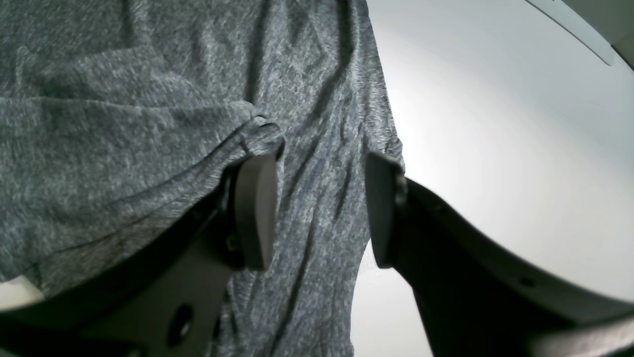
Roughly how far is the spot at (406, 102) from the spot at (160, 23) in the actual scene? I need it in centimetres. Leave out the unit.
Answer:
21.7
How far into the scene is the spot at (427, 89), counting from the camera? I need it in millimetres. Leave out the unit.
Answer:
272
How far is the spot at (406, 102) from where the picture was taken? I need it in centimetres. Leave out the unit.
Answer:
26.0
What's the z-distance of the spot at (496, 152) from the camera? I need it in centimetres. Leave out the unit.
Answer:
28.5
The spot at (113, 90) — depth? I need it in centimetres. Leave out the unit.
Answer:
18.6
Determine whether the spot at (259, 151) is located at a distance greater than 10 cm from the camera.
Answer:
yep
